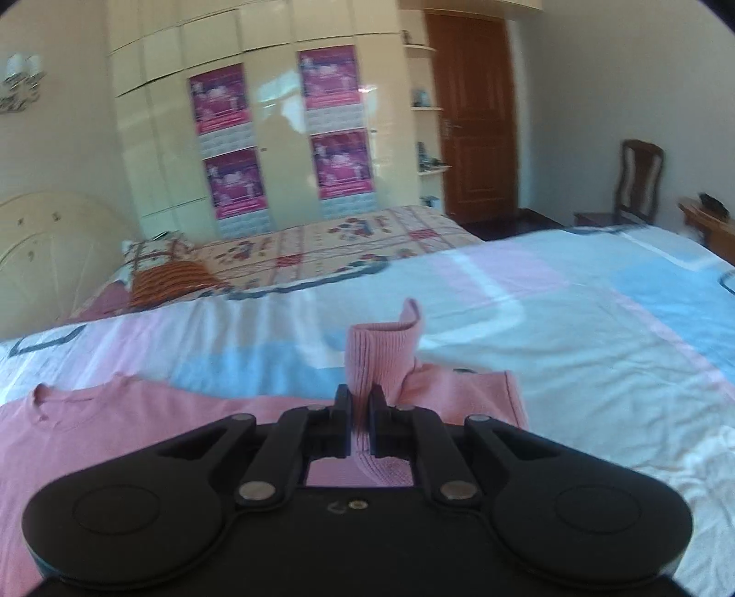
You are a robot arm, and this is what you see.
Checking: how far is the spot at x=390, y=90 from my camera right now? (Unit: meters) It's 1.991 m away.
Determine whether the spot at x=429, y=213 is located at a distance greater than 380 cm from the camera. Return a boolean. False
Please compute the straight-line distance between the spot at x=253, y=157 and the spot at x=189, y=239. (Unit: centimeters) approx 74.3 cm
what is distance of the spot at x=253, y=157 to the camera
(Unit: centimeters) Looks like 205.7 cm.
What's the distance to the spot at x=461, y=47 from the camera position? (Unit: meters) 2.204 m.
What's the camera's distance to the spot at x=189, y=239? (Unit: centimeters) It's roughly 220.9 cm from the lens.
